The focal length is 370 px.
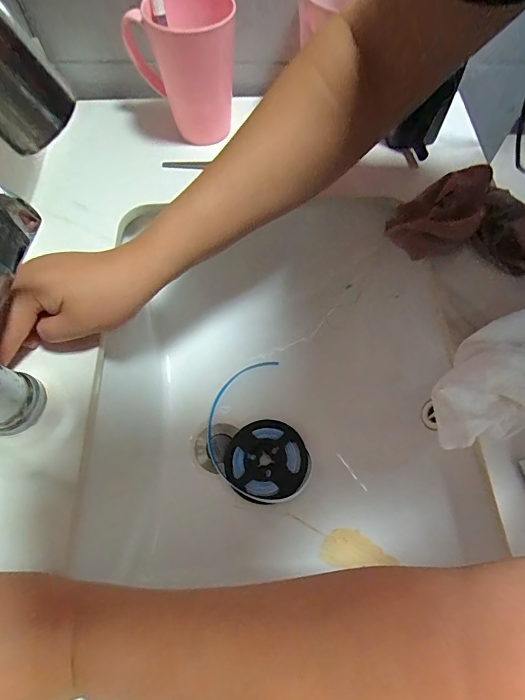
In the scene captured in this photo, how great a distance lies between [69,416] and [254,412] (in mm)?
218

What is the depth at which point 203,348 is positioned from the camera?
452 millimetres

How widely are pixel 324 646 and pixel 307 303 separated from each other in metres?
0.36

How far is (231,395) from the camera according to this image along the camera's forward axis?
0.46 metres

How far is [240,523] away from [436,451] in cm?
21.8

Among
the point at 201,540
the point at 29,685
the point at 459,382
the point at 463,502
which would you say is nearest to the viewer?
the point at 29,685

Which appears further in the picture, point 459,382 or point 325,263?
point 325,263

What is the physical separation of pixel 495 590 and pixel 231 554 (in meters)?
0.27

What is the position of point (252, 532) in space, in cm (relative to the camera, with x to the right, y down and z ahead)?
(-1.1, 19.3, 37.7)

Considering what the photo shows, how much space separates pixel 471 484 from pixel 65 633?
34.0 cm

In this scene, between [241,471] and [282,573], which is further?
[241,471]

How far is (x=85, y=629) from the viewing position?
191 mm

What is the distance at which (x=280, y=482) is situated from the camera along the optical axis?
398mm

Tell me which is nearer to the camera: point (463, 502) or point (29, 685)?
point (29, 685)

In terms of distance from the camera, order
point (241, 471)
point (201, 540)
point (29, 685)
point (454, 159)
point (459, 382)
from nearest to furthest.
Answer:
point (29, 685)
point (459, 382)
point (201, 540)
point (241, 471)
point (454, 159)

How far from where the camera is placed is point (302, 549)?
356 millimetres

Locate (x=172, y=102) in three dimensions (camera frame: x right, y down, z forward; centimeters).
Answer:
(-9.2, -25.0, 40.5)

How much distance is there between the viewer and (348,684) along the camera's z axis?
0.14 m

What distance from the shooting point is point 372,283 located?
0.45 meters

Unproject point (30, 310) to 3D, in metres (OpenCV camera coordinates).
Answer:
(-0.173, -0.028, 0.282)

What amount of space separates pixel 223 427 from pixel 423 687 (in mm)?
338

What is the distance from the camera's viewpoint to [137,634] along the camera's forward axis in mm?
188

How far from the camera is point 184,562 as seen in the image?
348mm
